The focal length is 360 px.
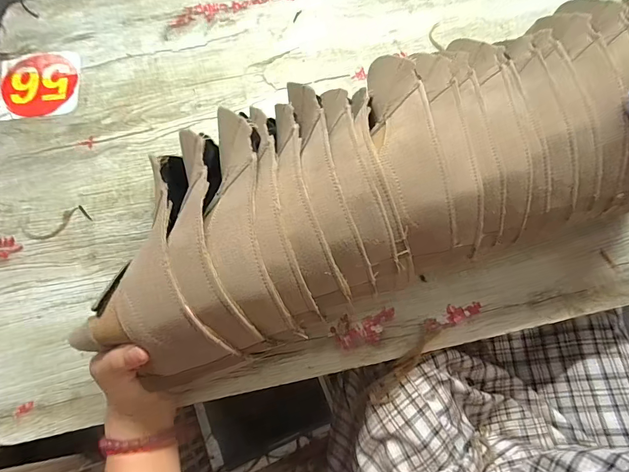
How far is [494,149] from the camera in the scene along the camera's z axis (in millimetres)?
279

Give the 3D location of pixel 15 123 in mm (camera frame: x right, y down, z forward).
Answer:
(-384, -144, 506)

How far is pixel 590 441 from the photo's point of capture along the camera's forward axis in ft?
1.251

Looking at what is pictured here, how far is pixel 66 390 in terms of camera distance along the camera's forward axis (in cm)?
39.2

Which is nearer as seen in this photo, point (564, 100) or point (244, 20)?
point (564, 100)

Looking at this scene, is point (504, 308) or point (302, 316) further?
point (504, 308)

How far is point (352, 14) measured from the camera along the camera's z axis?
0.534m

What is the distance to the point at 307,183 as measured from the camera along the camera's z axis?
27.6 cm

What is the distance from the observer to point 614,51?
29.4cm

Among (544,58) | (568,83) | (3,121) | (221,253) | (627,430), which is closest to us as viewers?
(221,253)

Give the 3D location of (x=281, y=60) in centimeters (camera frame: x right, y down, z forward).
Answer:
(-4.3, -24.4, 51.6)

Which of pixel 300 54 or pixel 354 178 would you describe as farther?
pixel 300 54

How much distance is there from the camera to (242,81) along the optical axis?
0.509 m

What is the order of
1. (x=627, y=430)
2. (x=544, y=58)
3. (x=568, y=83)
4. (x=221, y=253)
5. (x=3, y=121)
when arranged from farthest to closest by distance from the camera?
(x=3, y=121)
(x=627, y=430)
(x=544, y=58)
(x=568, y=83)
(x=221, y=253)

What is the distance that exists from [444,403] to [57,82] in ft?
2.113

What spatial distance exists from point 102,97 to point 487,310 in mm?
559

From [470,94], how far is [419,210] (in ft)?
0.400

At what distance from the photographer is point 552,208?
29.6cm

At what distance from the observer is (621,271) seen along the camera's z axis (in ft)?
1.264

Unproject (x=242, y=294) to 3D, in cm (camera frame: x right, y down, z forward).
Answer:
(-5.0, 4.2, 26.3)

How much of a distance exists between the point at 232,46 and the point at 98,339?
0.428m

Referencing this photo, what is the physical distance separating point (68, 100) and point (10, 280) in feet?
0.805

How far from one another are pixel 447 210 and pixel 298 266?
124 millimetres
